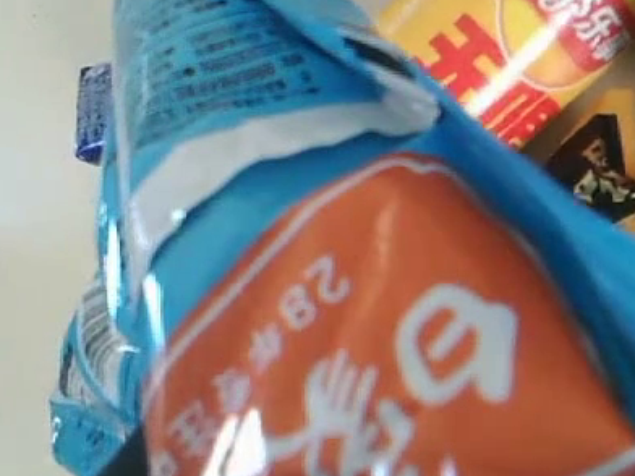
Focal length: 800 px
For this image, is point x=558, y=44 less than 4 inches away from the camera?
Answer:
No
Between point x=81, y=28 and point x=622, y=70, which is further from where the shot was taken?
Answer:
point x=81, y=28
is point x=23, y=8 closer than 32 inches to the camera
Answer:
Yes
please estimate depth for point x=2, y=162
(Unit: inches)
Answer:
18.1
